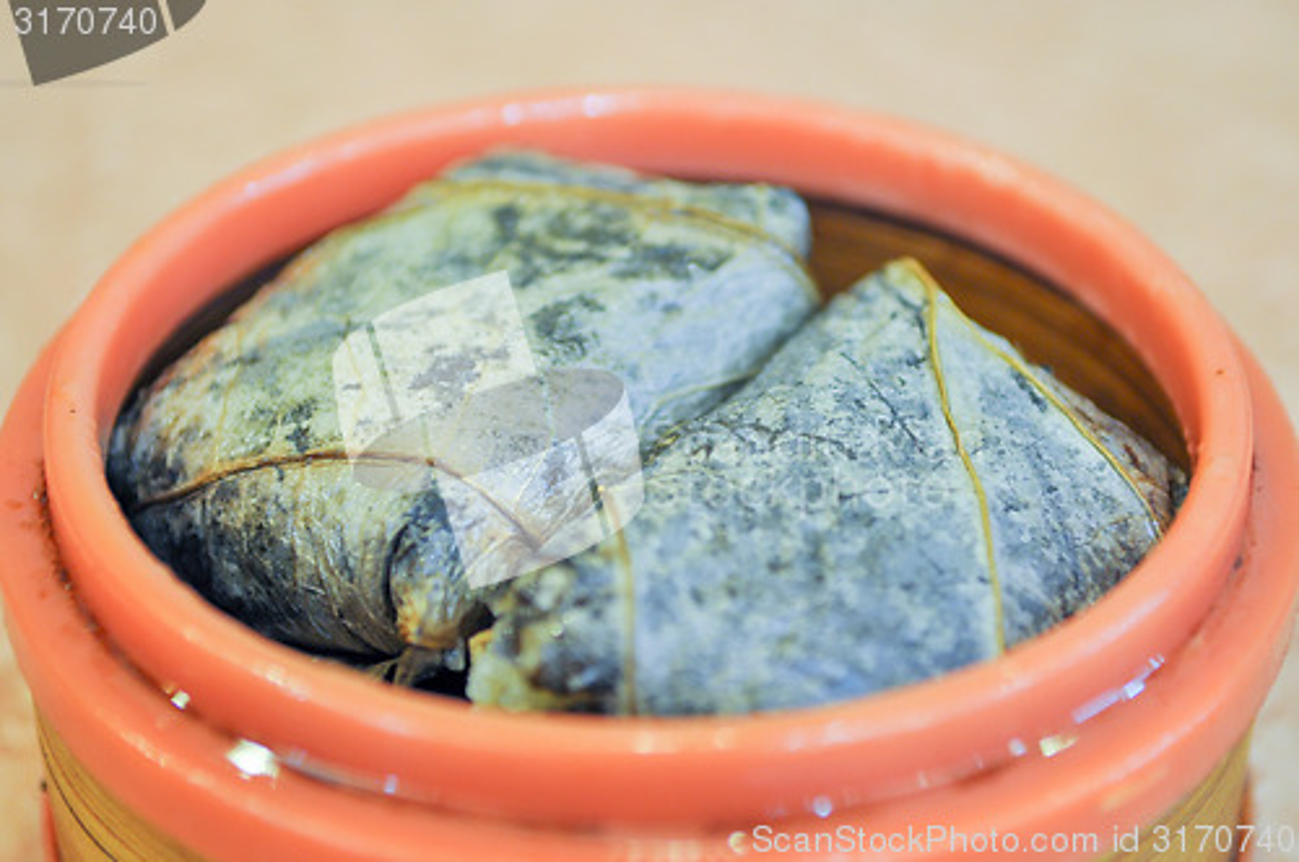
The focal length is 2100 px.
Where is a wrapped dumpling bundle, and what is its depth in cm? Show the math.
Pixel: (837, 525)
Edge pixels: (468, 686), (1113, 421)
Apparent size = sqrt((1113 - 468)^2 + (686 - 421)^2) = 697 px
True size ≈ 9.4 cm
Distance from the camera = focal length * true size / apparent size = 2100 * 9.4 / 697 = 28.3 cm
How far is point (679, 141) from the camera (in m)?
0.369
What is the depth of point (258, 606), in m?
0.305
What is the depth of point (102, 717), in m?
0.264
